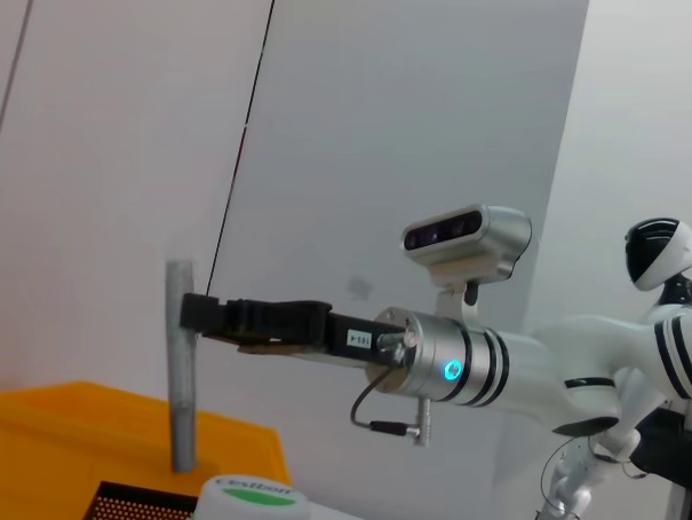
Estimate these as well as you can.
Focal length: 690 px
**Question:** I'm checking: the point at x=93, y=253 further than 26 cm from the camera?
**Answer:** yes

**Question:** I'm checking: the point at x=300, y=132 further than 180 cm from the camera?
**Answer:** no

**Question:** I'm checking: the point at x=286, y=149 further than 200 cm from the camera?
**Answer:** no

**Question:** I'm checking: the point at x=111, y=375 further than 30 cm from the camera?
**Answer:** yes

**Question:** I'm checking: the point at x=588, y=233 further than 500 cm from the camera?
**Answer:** no

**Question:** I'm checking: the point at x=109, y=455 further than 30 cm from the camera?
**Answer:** yes

